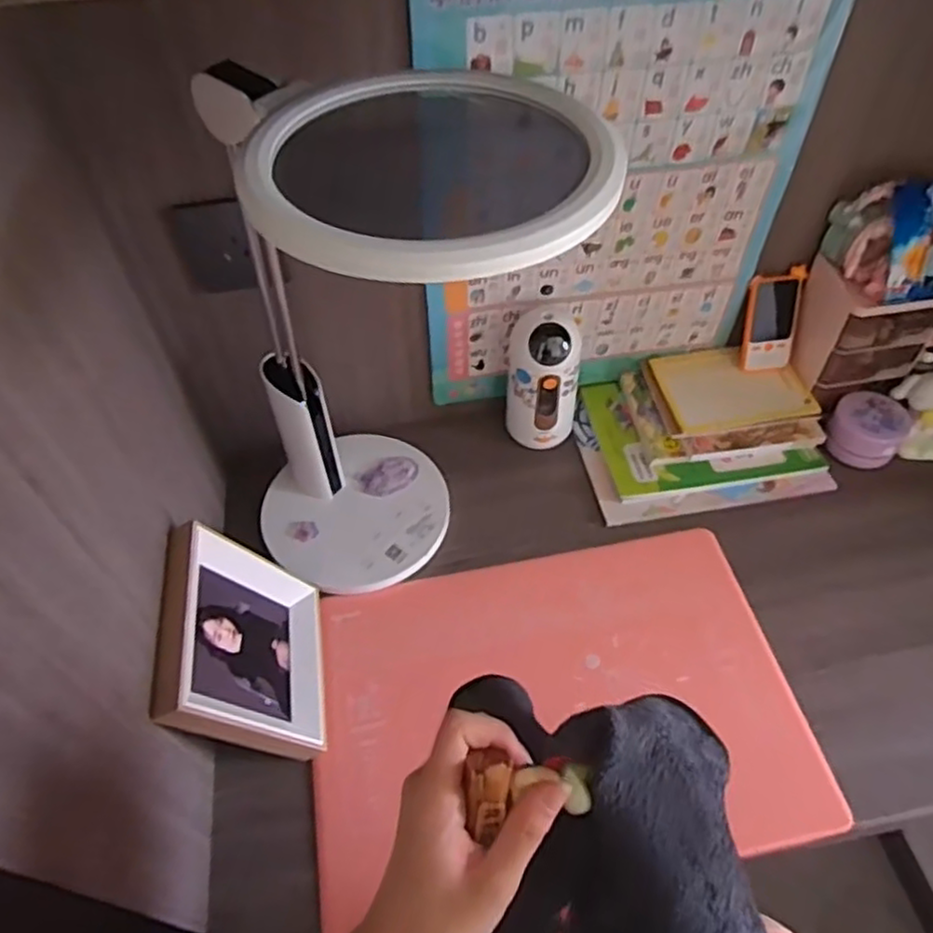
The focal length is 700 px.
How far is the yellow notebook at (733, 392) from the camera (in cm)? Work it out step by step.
Opposite edges: (646, 362), (820, 412)
Actual span ≈ 22.5 cm
Span in the image = √((820 − 646)² + (412 − 362)²) = 181 px
Distance from the camera = focal length × actual span / span in the image = 700 × 22.5 / 181 = 87.0 cm
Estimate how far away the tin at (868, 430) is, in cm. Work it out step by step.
Opposite edges: (826, 427), (910, 427)
Actual span ≈ 10.2 cm
Span in the image = 910 − 826 = 84 px
Distance from the camera = focal length × actual span / span in the image = 700 × 10.2 / 84 = 85.0 cm
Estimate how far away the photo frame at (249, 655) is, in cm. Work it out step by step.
Opposite edges: (234, 541), (235, 745)
Actual span ≈ 18.6 cm
Span in the image = √((235 − 234)² + (745 − 541)²) = 204 px
Distance from the camera = focal length × actual span / span in the image = 700 × 18.6 / 204 = 63.8 cm
